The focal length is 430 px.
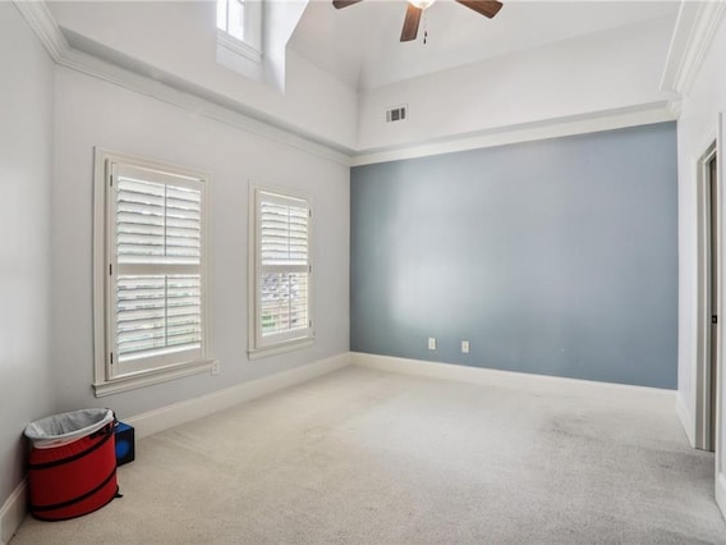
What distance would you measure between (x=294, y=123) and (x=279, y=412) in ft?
9.21

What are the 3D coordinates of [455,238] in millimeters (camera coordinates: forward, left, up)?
(4906, -1068, 390)

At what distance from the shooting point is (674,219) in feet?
12.5

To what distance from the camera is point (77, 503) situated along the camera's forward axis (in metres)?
2.24

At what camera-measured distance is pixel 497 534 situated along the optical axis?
204cm

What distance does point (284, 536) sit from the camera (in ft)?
6.71

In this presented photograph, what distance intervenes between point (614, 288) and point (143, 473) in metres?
4.17

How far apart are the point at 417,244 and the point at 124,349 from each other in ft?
10.7

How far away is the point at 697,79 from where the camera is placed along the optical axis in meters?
2.97

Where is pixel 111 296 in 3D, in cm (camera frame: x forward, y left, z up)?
(301, 175, -16)

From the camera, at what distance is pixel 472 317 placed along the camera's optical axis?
189 inches

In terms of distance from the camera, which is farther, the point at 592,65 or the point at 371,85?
the point at 371,85

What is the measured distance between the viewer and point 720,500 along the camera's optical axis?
7.28ft

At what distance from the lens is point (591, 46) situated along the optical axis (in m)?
3.96

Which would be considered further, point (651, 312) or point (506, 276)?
point (506, 276)

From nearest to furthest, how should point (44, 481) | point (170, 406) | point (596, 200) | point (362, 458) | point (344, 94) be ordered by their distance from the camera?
1. point (44, 481)
2. point (362, 458)
3. point (170, 406)
4. point (596, 200)
5. point (344, 94)

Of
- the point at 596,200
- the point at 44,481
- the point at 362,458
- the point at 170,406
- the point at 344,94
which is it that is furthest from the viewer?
the point at 344,94

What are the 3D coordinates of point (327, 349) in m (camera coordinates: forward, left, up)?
(5.25, 0.43, -0.95)

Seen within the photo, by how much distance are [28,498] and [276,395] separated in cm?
216

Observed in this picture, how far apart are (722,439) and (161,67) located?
4.20 meters

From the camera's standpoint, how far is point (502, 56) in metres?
4.37

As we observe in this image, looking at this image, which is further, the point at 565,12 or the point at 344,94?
the point at 344,94

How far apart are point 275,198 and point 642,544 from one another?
12.7 feet
